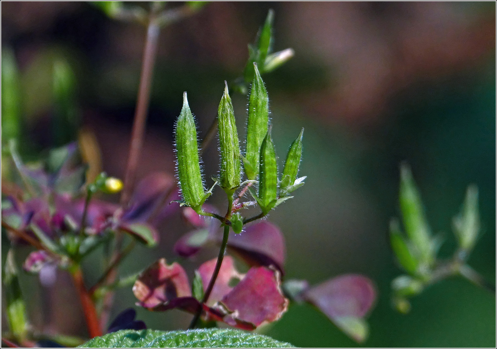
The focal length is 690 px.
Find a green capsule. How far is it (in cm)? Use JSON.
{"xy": [256, 125], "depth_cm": 8.3}
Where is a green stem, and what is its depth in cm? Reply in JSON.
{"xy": [213, 277], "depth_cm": 8.7}
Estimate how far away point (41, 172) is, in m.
0.12
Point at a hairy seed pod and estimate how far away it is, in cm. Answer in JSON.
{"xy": [188, 158], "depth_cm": 8.3}
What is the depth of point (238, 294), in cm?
9.7
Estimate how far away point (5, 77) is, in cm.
12.8
